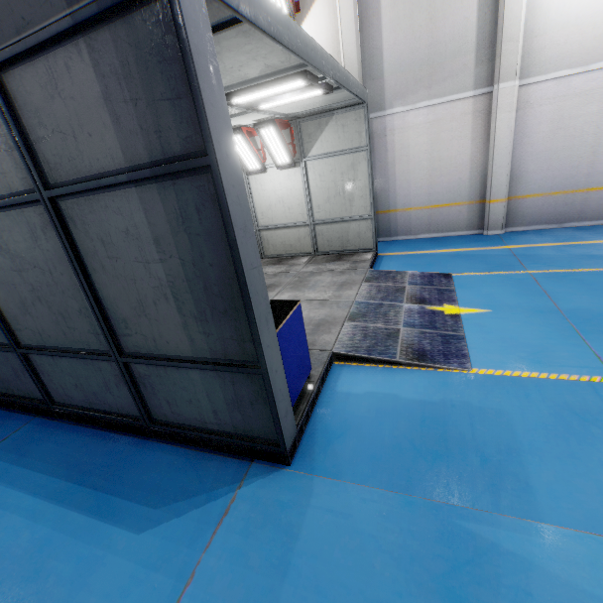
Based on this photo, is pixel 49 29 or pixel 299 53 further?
pixel 299 53

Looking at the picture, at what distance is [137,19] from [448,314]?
5836mm

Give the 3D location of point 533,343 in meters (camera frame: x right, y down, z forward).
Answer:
(3.48, 0.64, 4.83)

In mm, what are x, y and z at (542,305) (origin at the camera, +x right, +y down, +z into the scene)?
(4344, 84, 5786)

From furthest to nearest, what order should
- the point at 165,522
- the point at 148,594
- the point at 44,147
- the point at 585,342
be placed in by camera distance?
1. the point at 585,342
2. the point at 165,522
3. the point at 44,147
4. the point at 148,594

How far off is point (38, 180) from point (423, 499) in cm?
467

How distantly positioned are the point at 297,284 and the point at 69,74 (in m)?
6.22

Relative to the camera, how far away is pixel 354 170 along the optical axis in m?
9.20

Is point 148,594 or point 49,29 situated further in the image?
point 148,594

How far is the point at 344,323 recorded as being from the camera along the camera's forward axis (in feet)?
19.4

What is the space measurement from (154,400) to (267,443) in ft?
5.12

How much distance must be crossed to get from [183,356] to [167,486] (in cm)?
149

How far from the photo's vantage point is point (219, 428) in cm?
373

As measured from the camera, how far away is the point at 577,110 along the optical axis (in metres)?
8.62

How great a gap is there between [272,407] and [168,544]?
155cm

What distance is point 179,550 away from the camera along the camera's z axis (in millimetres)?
2853

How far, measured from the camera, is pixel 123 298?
3.32 metres

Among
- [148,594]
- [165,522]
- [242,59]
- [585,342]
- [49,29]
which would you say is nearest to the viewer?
[49,29]

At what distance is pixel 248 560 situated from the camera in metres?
2.70

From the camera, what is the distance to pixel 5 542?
3.17 m

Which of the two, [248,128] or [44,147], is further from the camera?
[248,128]

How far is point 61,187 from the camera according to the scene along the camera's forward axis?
288 cm

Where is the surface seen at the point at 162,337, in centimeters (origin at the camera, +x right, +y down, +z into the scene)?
(-150, 39, 338)
